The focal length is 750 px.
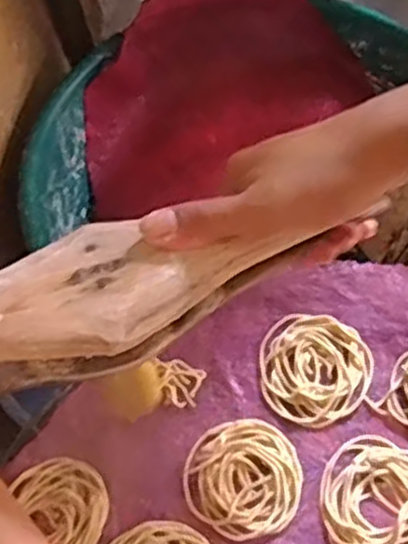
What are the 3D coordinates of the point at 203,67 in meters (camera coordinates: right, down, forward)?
(-0.001, -0.228, 0.817)

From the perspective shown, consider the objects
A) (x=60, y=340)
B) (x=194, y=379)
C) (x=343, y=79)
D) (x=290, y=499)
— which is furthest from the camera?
(x=343, y=79)

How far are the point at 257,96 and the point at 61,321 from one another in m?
0.535

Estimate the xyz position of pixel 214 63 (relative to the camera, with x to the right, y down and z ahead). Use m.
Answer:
(0.011, -0.232, 0.817)

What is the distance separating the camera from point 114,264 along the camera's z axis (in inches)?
14.22

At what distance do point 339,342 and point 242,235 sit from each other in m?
0.171

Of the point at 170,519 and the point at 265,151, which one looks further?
the point at 170,519

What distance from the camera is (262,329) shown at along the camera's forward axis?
0.518 metres

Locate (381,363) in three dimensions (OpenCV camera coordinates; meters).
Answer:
(0.117, 0.060, 0.491)

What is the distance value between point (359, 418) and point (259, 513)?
3.30 inches

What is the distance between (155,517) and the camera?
0.468m

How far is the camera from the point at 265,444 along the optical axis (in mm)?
475

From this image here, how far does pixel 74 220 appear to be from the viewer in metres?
0.806

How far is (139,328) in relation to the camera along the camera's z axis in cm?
35.2

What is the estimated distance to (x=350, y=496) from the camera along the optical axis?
1.492ft

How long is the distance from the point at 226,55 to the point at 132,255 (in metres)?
0.512

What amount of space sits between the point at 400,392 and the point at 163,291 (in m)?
0.201

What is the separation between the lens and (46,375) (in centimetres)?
37.1

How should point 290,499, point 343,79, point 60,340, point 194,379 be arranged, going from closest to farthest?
point 60,340
point 290,499
point 194,379
point 343,79

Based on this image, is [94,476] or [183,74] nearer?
[94,476]

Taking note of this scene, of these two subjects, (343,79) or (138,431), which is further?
(343,79)

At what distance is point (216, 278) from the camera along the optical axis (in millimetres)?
365

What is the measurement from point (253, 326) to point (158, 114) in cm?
37.7
